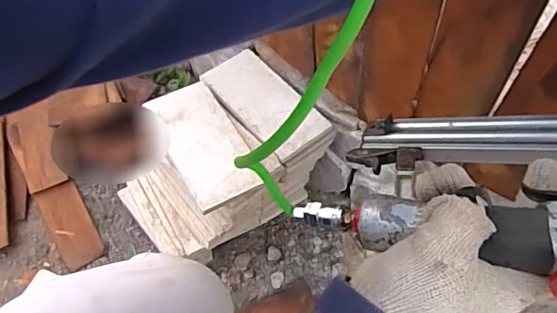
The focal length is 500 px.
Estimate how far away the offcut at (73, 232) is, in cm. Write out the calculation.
Endpoints: (52, 187), (86, 265)
Actual span: about 15.8 cm
Span in the image = sqrt((86 - 52)^2 + (265 - 187)^2) = 85 px
Distance from the camera = focal length * actual span / span in the image = 500 * 15.8 / 85 = 92.9 cm
